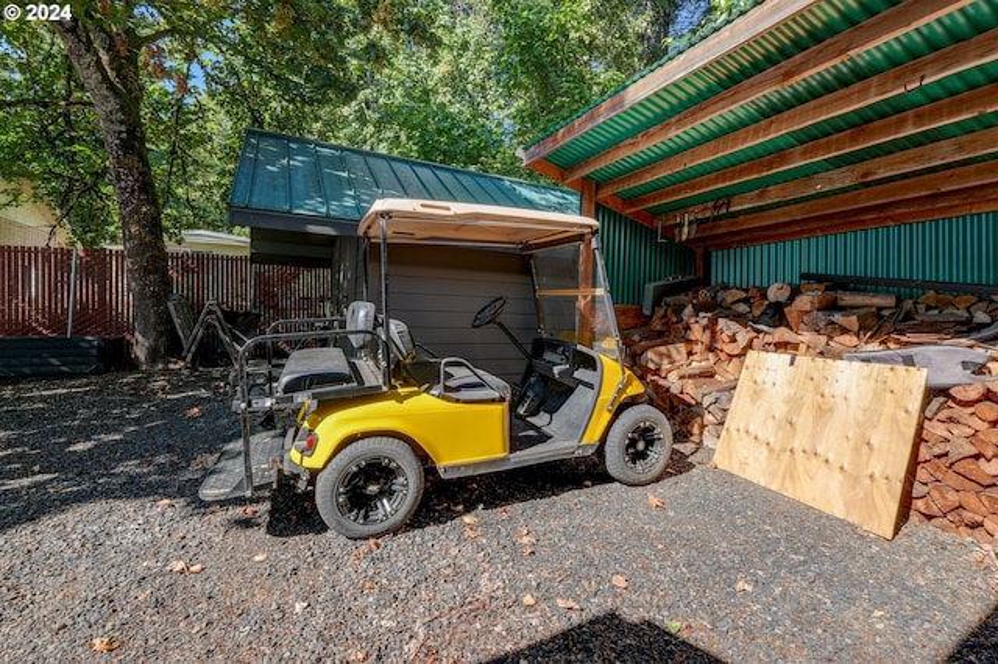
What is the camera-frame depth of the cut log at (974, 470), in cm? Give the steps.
Edges: (954, 463), (997, 483)
Real span parallel to the image plane ≈ 28.5 cm
Span in pixels = sqrt((997 - 954)^2 + (483 - 463)^2) = 47 px
Focal length ≈ 480 px
Depth = focal length * real span / span in pixels = 480 * 28.5 / 47 = 291.1 cm
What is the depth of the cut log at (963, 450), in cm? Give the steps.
Edges: (947, 452), (979, 452)
Real span parallel to the image plane ≈ 18.9 cm
Span in pixels = 979 - 947 = 32 px
Depth = focal length * real span / span in pixels = 480 * 18.9 / 32 = 283.5 cm
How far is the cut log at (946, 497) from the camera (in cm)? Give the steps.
Edges: (928, 496), (959, 496)
Real span parallel to the image plane ≈ 18.5 cm
Span in pixels = 959 - 928 = 31 px
Depth = focal length * real span / span in pixels = 480 * 18.5 / 31 = 286.5 cm
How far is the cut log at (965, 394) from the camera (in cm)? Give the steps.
Edges: (951, 398), (986, 391)
Real span parallel to the image plane ≈ 22.5 cm
Span in pixels = sqrt((986 - 951)^2 + (398 - 391)^2) = 36 px
Depth = focal length * real span / span in pixels = 480 * 22.5 / 36 = 300.0 cm
